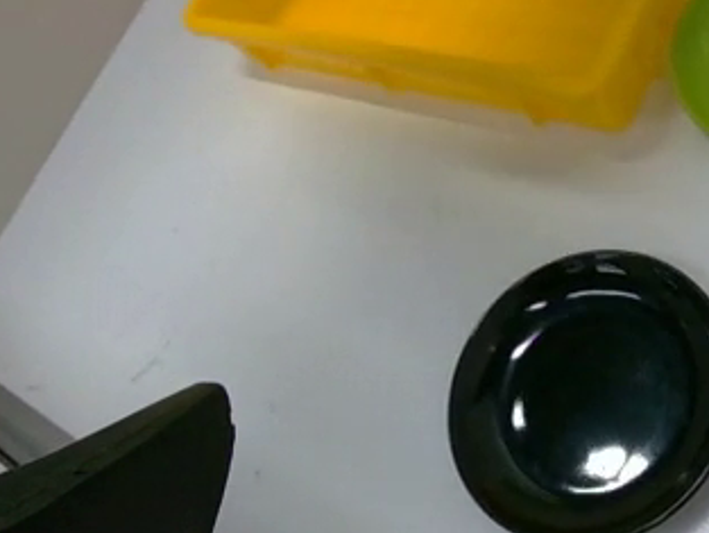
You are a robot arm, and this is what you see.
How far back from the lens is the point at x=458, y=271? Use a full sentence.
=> The range from the camera to the point at x=458, y=271 is 51.5 cm.
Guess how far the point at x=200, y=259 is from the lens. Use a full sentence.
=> Relative to the camera, the point at x=200, y=259 sits at a depth of 65.5 cm.
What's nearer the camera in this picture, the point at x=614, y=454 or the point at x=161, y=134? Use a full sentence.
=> The nearer to the camera, of the point at x=614, y=454 and the point at x=161, y=134, is the point at x=614, y=454.
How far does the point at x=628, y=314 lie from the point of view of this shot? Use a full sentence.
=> The camera sees the point at x=628, y=314 at a depth of 42.8 cm.
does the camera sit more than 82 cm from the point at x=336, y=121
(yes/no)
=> No
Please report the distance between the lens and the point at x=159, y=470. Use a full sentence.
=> The photo places the point at x=159, y=470 at a depth of 12.7 cm.
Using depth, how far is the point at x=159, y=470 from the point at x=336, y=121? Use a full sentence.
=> The point at x=159, y=470 and the point at x=336, y=121 are 52.2 cm apart.
